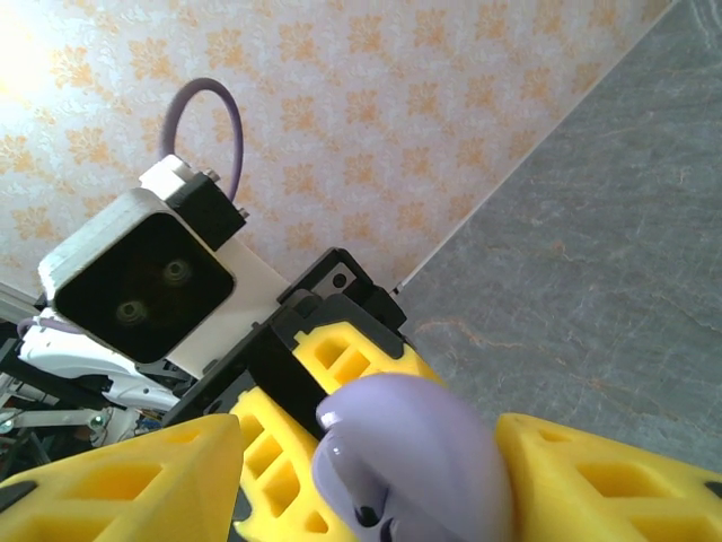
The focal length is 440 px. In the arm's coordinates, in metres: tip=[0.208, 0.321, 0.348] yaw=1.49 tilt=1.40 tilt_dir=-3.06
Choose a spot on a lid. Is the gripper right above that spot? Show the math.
Lid: pixel (417, 452)
Going straight down, the gripper lands at: (367, 433)
Error right in the picture ~ 0.013 m
Error up in the picture ~ -0.009 m
Picture right, in the arm's axes = (cos(yaw), sin(yaw)) = (cos(1.49), sin(1.49)) = (0.081, 0.997)
Picture up, in the arm's axes = (-sin(yaw), cos(yaw)) = (-0.997, 0.081)
Move = error right * picture right + error up * picture up = 0.013 * (0.081, 0.997) + (-0.009) * (-0.997, 0.081) = (0.010, 0.012) m
New position = tip + move = (0.208, 0.321) + (0.010, 0.012) = (0.218, 0.333) m
Distance to move = sqrt(0.010**2 + 0.012**2) = 0.016 m
Lined up (within 0.02 m)? 0.016 < 0.02, so yes
